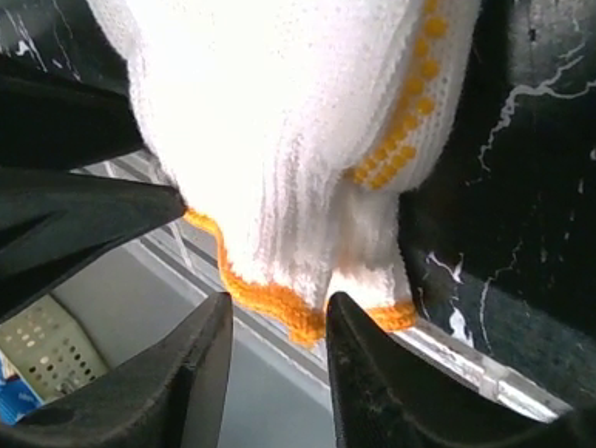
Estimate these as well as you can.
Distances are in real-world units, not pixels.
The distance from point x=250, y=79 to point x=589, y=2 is 6 cm.
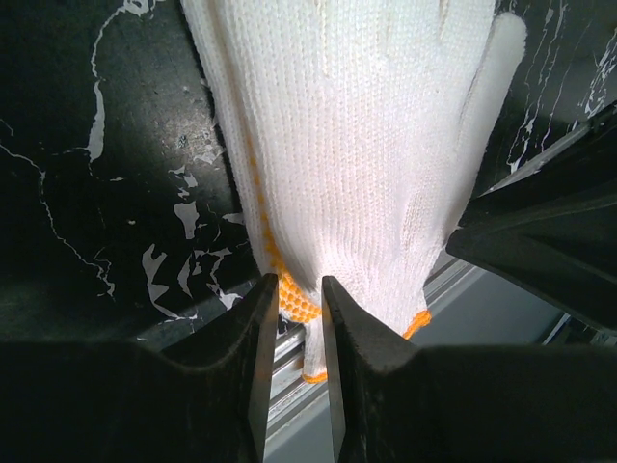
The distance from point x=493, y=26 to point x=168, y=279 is 16 cm.
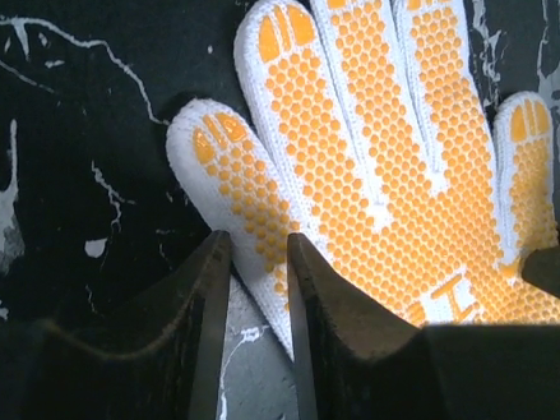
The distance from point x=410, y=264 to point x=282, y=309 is 5 cm.
